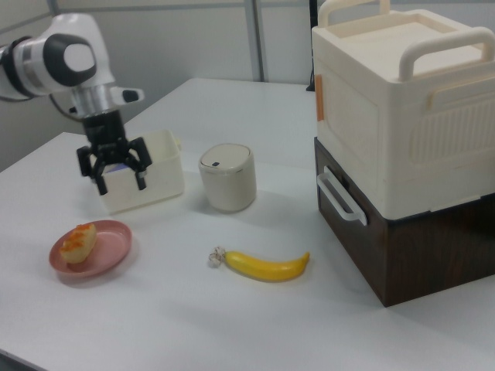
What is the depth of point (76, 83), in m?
0.817
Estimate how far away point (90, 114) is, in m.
0.896
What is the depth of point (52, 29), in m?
0.811
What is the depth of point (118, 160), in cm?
93.0
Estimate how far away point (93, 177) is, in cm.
96.4
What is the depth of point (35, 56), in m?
0.769
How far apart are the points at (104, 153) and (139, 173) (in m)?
0.080
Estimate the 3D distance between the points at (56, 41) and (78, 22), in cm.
8.6
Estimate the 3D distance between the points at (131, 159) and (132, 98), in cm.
12.1
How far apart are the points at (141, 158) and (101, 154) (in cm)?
8.2
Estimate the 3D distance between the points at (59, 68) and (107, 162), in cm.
22.7
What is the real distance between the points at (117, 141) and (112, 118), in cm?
4.6
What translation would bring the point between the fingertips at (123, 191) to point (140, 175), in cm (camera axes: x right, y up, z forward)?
4.2, 3.3, -3.1
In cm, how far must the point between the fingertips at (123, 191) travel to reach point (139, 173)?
6.3
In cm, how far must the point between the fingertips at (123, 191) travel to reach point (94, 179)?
6.4
